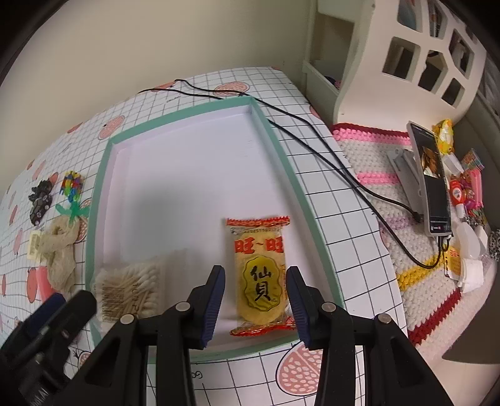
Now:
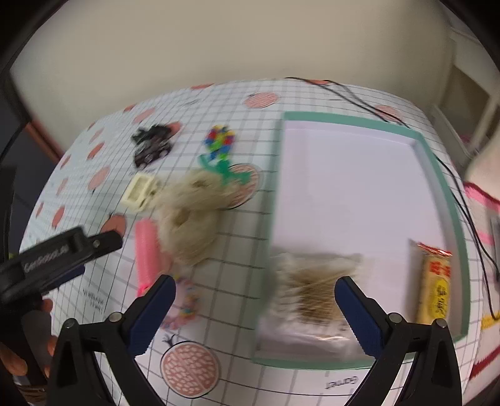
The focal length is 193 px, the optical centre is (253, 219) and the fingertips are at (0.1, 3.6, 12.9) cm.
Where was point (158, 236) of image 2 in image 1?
[47, 277]
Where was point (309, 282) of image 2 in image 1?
[108, 289]
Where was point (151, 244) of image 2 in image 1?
[46, 285]
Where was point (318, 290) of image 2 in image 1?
[115, 294]
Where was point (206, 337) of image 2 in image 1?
[89, 345]
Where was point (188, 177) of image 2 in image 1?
[51, 227]
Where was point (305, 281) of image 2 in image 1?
[106, 289]
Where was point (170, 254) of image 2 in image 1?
[54, 289]
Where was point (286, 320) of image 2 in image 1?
[101, 321]
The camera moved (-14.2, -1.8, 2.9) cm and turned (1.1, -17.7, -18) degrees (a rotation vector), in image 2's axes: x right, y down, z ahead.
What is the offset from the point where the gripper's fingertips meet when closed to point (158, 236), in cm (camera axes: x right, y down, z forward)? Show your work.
Same point in image 1: (47, 277)
Lens distortion: too large to triangulate
Depth by eye ≈ 19.3 cm
Right of the camera ≈ -10.4 cm
Down from the camera ≈ 1.8 cm
From the fingertips = (right, down, depth) - fingertips = (-10.4, 1.8, 19.3) - (0.1, 3.6, 12.9) = (-10.5, -1.8, 6.4) cm
If I closed now, would that point be between the fingertips? no
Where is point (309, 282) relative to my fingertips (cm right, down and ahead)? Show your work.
Same point in image 1: (108, 289)
Lens distortion: too large to triangulate
Depth by eye ≈ 13.6 cm
Right of the camera ≈ 4.3 cm
Down from the camera ≈ 4.8 cm
From the fingertips = (right, down, depth) - fingertips = (4.3, 4.8, 13.6) - (0.1, 3.6, 12.9) = (4.2, 1.2, 0.7) cm
If I closed now, would that point be between the fingertips? maybe
